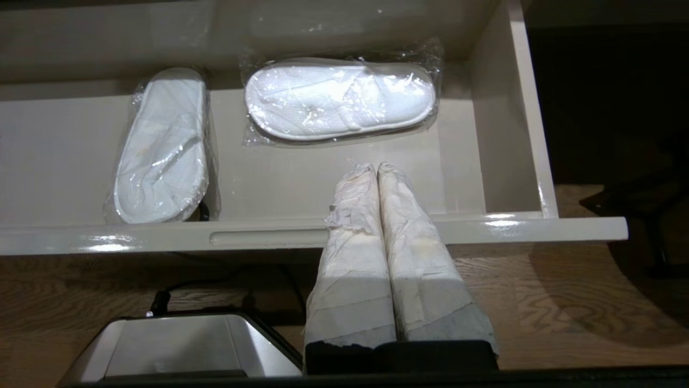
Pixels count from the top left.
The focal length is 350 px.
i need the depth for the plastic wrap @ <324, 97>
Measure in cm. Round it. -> Estimated at 51cm.
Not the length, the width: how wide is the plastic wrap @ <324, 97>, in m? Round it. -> It measures about 0.14m.
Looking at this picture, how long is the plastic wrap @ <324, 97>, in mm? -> Roughly 290mm.
